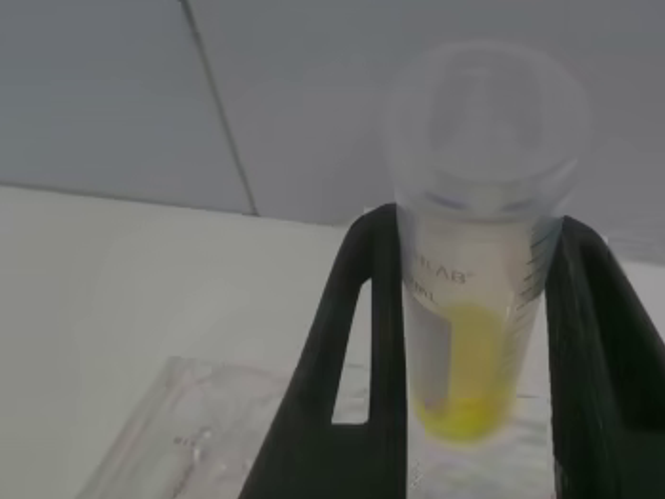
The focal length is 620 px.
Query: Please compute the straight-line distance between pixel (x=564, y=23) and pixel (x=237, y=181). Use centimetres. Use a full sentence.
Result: Taking depth into account, pixel (x=564, y=23) and pixel (x=237, y=181) are 26.1 centimetres apart.
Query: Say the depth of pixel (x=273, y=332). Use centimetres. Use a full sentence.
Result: Pixel (x=273, y=332) sits 40.2 centimetres from the camera.
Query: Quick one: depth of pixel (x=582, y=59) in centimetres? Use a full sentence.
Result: From where the picture was taken, pixel (x=582, y=59) is about 31.4 centimetres away.
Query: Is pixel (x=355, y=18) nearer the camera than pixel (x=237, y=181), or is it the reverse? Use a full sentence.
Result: Between pixel (x=237, y=181) and pixel (x=355, y=18), the nearer to the camera turns out to be pixel (x=355, y=18).
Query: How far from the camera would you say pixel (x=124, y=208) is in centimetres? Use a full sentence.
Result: The range from the camera to pixel (x=124, y=208) is 52.9 centimetres.
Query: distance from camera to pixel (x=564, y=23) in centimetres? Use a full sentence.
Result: The depth of pixel (x=564, y=23) is 30.5 centimetres.
